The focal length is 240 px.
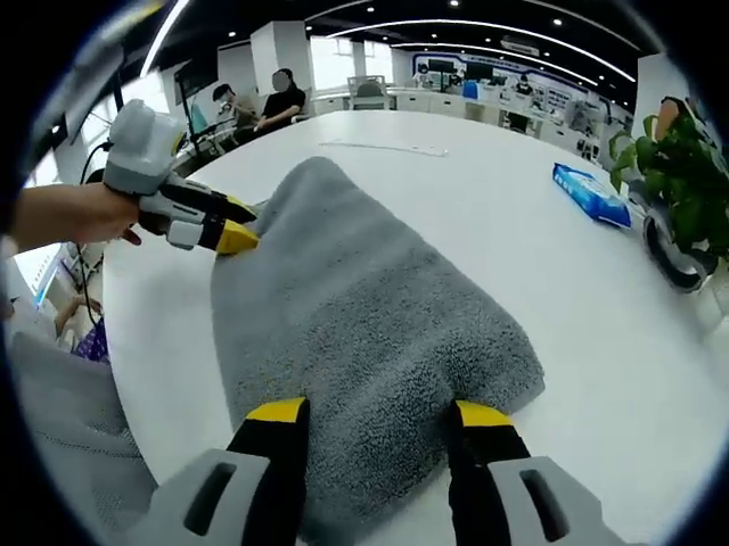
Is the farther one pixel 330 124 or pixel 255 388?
pixel 330 124

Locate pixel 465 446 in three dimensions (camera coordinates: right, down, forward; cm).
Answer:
(3.1, 5.4, 6.6)

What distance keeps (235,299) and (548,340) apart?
235 millimetres

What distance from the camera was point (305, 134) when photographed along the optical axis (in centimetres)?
59.5

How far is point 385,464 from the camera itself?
0.272ft

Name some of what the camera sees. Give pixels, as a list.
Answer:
- blue packet (590, 191)

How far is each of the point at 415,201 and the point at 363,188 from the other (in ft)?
0.245

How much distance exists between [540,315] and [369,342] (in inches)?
5.27

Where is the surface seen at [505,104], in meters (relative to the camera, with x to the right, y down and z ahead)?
(1.490, -2.155, 1.820)

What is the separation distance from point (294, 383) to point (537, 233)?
0.888ft

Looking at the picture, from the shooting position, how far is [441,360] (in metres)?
0.103

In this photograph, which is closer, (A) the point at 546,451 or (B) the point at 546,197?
(A) the point at 546,451

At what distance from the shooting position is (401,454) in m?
0.086

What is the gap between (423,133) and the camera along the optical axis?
503 millimetres

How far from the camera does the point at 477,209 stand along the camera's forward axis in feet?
0.817

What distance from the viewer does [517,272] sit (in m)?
0.182

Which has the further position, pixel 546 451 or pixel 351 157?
pixel 351 157

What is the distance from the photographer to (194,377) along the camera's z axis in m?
0.134
